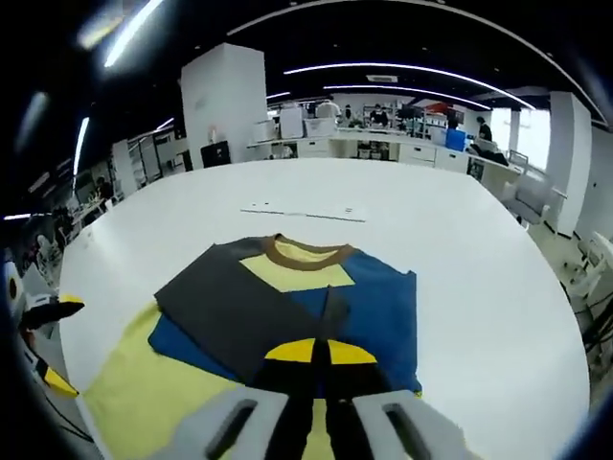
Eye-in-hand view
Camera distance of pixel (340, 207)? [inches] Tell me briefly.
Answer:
Its depth is about 17.2 inches.
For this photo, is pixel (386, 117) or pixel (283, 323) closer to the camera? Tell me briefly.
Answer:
Pixel (283, 323) sits closer.
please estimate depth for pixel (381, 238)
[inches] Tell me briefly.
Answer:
Approximately 13.0 inches.
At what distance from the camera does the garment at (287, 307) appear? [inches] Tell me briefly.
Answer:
Around 8.7 inches.
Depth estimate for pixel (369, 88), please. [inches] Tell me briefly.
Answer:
I'd say 191.5 inches.
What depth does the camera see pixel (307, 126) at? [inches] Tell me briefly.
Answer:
The depth is 81.2 inches.
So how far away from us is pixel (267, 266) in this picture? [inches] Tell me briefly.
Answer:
Its depth is about 11.1 inches.
